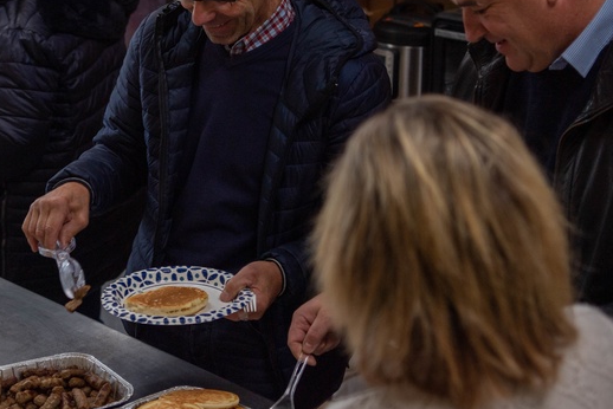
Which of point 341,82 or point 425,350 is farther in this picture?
point 341,82

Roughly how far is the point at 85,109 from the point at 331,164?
941 mm

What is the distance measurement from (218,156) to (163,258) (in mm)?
270

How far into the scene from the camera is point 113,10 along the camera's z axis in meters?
3.16

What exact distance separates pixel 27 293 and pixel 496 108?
1.14m

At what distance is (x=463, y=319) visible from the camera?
46.2 inches

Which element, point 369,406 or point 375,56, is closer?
point 369,406

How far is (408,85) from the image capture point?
4.65 metres

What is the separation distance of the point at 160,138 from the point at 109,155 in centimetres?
18

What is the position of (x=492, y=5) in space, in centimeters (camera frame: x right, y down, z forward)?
(32, -35, 206)

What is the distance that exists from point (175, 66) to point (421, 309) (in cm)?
155

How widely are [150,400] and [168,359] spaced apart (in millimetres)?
261

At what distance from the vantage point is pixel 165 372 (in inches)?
89.1

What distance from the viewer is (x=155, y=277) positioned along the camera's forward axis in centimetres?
250

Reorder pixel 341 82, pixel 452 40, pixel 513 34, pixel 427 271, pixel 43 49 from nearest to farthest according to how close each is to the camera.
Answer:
1. pixel 427 271
2. pixel 513 34
3. pixel 341 82
4. pixel 43 49
5. pixel 452 40

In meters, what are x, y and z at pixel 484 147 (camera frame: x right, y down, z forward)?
(0.18, -0.06, 1.19)

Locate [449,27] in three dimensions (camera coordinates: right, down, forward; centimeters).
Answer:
(53, -66, 442)

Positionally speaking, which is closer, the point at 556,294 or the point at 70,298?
the point at 556,294

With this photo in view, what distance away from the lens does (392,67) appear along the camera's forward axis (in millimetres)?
4617

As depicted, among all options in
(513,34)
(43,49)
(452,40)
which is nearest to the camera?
(513,34)

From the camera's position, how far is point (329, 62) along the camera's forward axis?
249 centimetres

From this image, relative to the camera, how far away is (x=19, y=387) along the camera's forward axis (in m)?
2.11

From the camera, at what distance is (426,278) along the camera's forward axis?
1.17 meters
